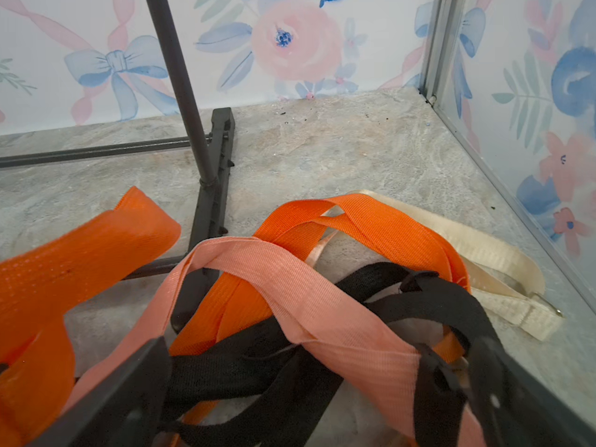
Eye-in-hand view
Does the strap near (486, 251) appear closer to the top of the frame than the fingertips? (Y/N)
Y.
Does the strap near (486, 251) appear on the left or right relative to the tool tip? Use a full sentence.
To grasp the strap near (486, 251), the jaws have to slide right.
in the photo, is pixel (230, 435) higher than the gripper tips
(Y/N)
N.
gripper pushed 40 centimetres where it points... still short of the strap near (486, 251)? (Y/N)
N
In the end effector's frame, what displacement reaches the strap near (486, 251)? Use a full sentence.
The hand-frame displacement from the fingertips to the strap near (486, 251) is 14.9 centimetres to the right, 9.9 centimetres down and 17.1 centimetres forward.
